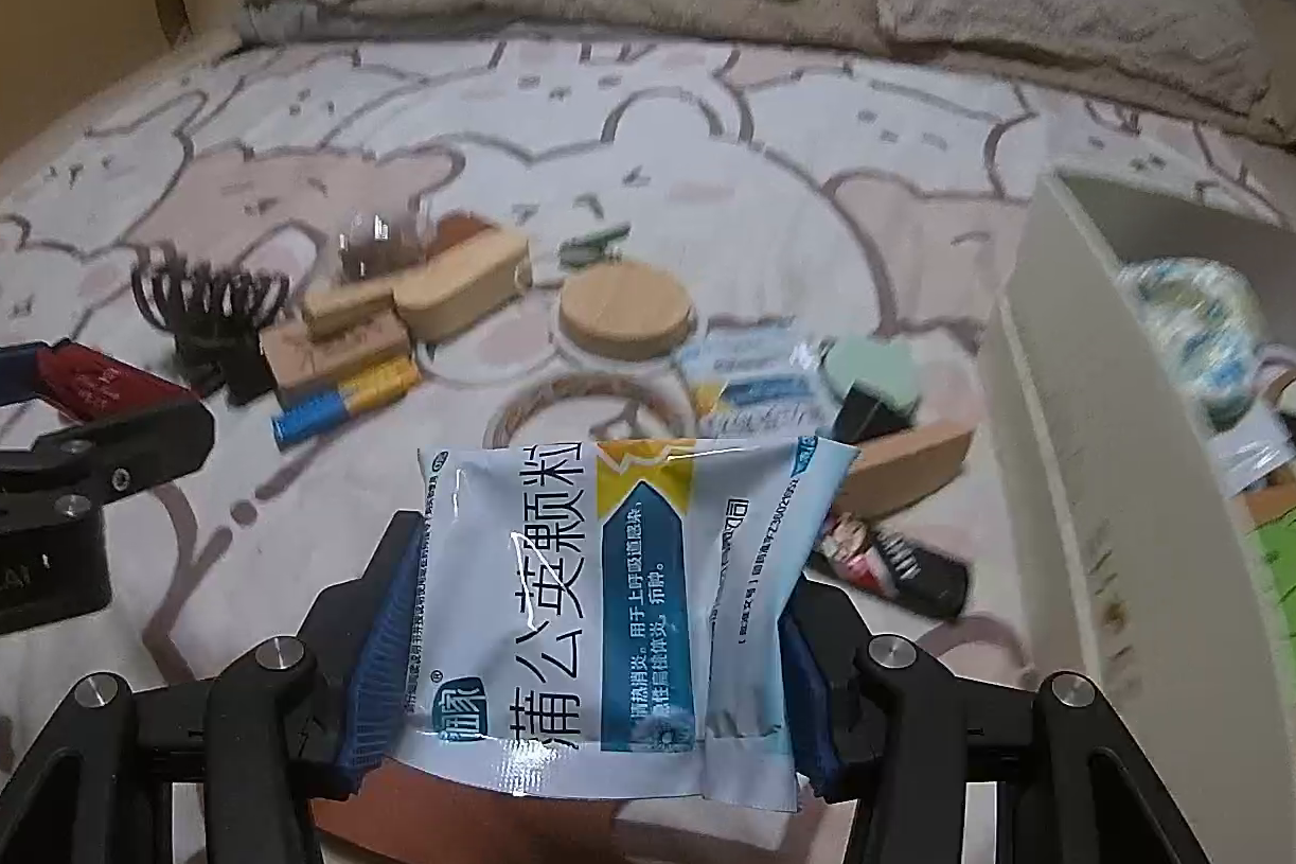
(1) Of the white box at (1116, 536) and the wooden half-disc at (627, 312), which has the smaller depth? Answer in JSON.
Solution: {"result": "white box"}
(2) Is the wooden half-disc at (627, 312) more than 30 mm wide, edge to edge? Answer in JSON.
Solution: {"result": true}
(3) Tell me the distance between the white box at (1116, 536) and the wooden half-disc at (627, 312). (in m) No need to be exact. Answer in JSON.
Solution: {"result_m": 0.24}
